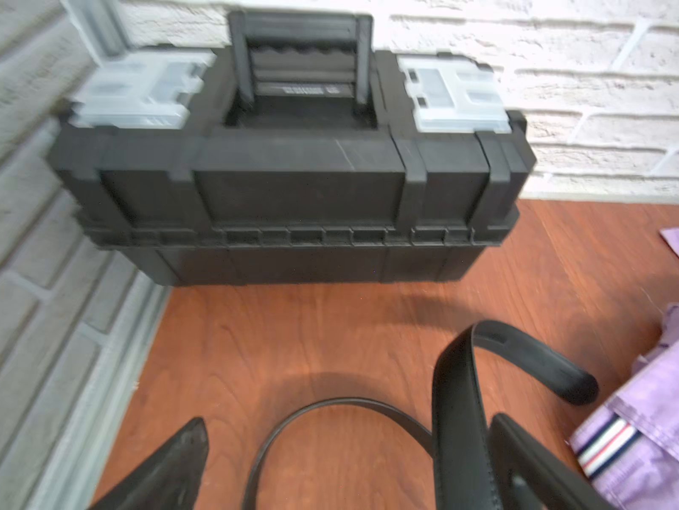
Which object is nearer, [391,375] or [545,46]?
[391,375]

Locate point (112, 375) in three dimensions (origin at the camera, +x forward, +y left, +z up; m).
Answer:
(0.320, 0.247, -0.123)

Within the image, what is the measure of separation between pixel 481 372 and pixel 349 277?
180 mm

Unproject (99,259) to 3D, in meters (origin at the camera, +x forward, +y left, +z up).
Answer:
(0.334, 0.270, -0.005)

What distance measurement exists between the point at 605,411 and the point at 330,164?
1.082 feet

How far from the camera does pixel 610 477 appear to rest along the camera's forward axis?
234 mm

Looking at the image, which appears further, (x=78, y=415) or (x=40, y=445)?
(x=78, y=415)

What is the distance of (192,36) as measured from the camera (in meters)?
0.36

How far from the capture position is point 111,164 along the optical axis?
9.09 inches

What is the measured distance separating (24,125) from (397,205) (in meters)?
0.33

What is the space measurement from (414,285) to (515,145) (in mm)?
187

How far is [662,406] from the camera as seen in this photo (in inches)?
9.19

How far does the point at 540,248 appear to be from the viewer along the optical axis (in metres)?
0.41

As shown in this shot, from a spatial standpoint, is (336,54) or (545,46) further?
(545,46)

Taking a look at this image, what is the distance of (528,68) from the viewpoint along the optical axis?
0.37m

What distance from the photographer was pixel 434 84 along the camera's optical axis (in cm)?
28.4

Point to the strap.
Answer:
(456, 419)

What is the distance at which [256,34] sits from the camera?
0.827ft
